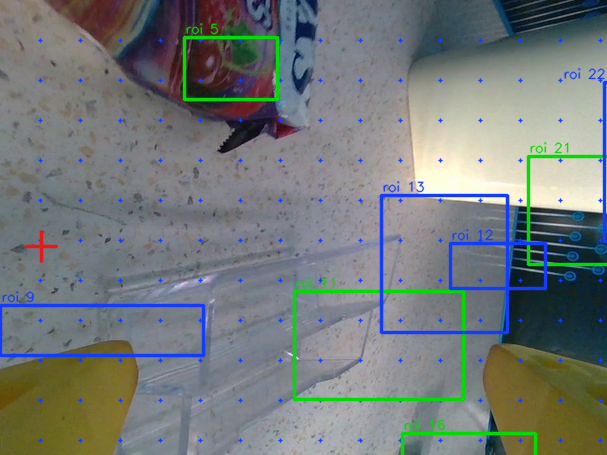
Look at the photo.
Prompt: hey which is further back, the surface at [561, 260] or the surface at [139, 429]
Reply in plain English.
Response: Of the pair the surface at [561, 260] and the surface at [139, 429], the one farther out is the surface at [561, 260].

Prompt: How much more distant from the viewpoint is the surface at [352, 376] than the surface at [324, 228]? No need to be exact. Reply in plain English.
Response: Behind the surface at [324, 228], at a greater camera distance, sits the surface at [352, 376], by 44 millimetres.

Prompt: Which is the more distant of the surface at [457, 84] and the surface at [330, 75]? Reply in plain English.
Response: Measured from the camera, the farther of the surface at [457, 84] and the surface at [330, 75] is the surface at [457, 84].

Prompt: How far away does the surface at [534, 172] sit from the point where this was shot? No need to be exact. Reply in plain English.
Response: The depth at the surface at [534, 172] is 259 millimetres.

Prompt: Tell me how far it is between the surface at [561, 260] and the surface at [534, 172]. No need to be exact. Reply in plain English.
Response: distance from the surface at [561, 260] to the surface at [534, 172] is roughly 537 millimetres

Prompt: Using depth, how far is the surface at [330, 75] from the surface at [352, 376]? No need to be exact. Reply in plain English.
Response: The estimated distance from the surface at [352, 376] to the surface at [330, 75] is 207 millimetres.

